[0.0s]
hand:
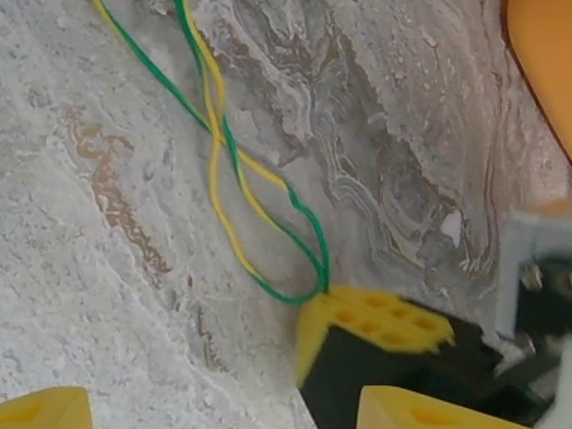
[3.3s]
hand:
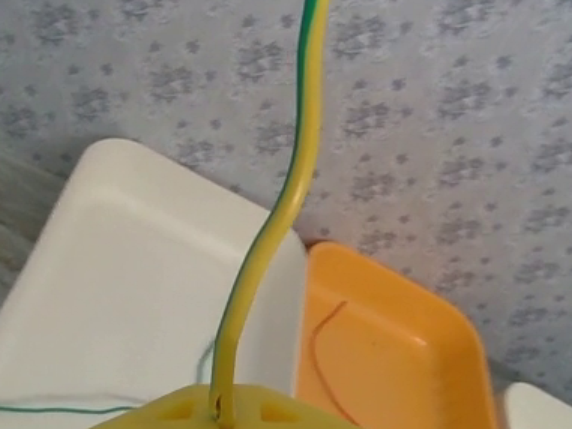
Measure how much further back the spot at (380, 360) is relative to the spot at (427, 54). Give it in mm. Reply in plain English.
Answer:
195 mm farther.
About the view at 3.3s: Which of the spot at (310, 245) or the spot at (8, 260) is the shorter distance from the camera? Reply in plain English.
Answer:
The spot at (8, 260) is nearer the lens.
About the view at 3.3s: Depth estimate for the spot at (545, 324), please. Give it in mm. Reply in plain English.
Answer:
Looks like 778 mm.
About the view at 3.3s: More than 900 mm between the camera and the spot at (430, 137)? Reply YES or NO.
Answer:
NO
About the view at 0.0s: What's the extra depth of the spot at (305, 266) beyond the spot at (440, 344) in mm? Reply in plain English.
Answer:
Roughly 47 mm.
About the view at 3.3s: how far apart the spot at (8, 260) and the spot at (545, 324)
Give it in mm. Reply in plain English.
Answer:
Estimated: 640 mm.
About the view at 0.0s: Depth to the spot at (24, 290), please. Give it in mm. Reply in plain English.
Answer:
185 mm or so.
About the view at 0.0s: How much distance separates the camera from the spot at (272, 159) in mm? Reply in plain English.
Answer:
Around 248 mm.
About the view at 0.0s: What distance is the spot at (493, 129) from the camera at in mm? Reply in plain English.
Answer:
I'd say 357 mm.
